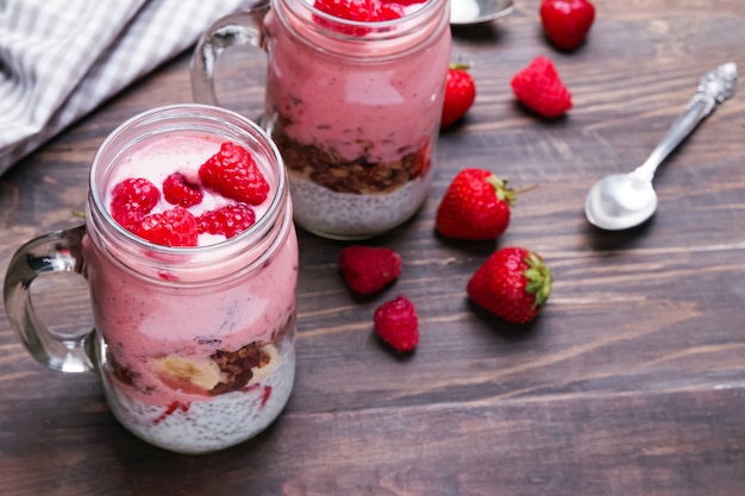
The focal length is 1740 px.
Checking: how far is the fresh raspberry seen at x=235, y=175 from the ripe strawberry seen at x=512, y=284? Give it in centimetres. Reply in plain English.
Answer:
Just about 16.3cm.
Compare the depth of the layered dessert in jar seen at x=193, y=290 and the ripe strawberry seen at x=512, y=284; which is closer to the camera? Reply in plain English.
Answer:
Pretty sure it's the layered dessert in jar.
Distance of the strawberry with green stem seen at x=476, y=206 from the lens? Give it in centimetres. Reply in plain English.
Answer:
Looks like 77.6cm.
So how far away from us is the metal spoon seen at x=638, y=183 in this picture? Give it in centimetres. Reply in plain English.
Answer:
Looks like 80.8cm.
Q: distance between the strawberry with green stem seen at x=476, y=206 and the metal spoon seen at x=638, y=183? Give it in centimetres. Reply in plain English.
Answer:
Around 8.4cm.
